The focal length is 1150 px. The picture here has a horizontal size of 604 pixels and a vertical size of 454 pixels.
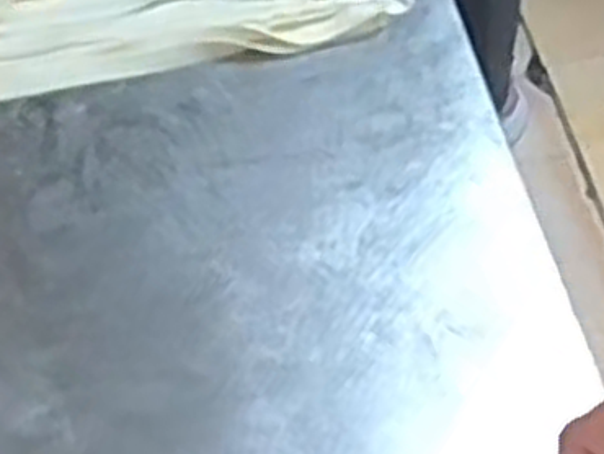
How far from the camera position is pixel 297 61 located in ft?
2.393

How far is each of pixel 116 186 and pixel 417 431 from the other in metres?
0.234

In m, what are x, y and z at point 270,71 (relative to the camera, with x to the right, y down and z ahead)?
(-0.020, -0.097, 0.727)

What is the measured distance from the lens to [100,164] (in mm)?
697

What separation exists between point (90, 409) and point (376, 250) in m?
0.183

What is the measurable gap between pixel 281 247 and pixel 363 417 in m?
0.118

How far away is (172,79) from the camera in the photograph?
2.390 ft

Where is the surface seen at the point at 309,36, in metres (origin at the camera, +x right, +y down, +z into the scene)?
(0.005, -0.120, 0.736)

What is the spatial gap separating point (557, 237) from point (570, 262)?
3.8cm

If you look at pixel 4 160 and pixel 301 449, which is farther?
pixel 4 160

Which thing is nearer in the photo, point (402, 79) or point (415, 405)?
point (415, 405)

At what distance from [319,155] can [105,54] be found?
0.158 metres

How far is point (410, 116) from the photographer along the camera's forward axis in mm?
705

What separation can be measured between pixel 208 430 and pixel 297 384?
0.176 ft

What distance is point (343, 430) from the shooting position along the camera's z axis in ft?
1.955

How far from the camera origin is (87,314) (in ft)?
2.107

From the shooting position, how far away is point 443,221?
2.181 ft

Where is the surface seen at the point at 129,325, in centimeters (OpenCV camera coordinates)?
(-9.6, 5.5, 63.7)

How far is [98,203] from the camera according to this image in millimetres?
682

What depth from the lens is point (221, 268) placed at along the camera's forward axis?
658mm
